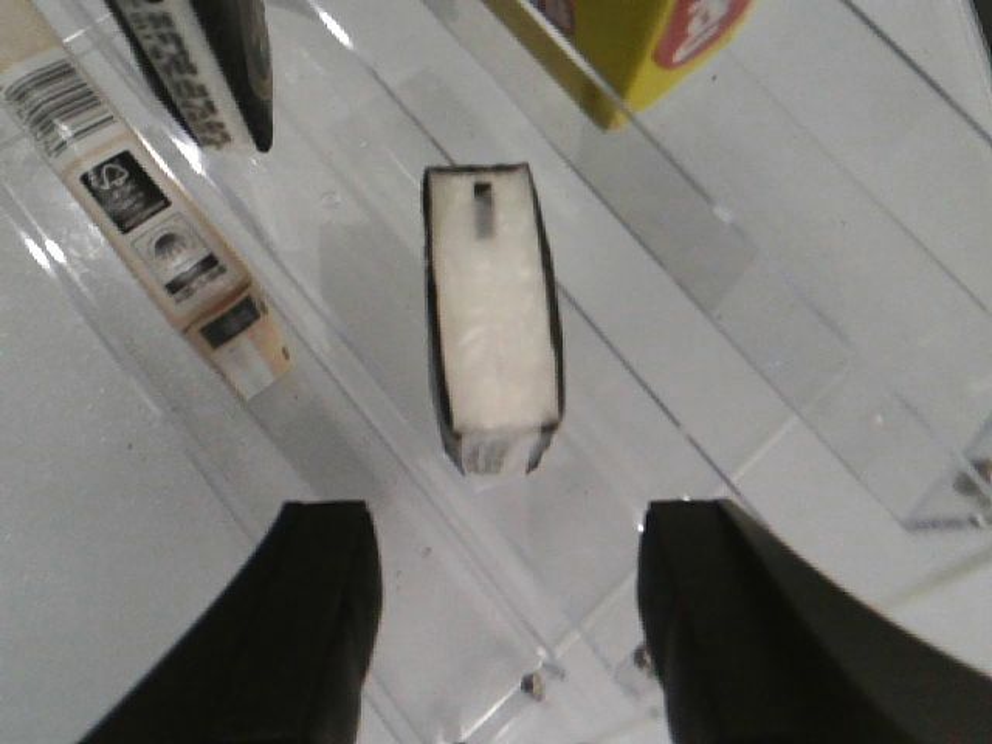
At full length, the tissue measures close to 6.7 cm.
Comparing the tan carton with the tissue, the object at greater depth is the tan carton.
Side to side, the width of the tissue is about 2.6 cm.
